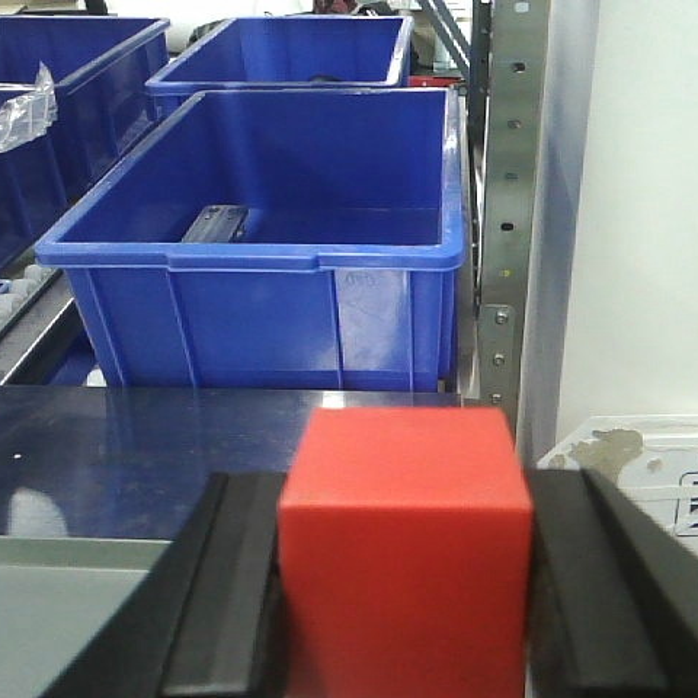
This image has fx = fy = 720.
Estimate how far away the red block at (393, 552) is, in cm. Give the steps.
Actual size: about 3.1 cm
Edges: (278, 552), (530, 552)
Size in the image = 530 - 278 = 252 px
Depth = focal length * actual size / size in the image = 720 * 3.1 / 252 = 8.9 cm
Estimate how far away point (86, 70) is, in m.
1.074
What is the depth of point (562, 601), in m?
0.079
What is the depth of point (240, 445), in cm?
57.1
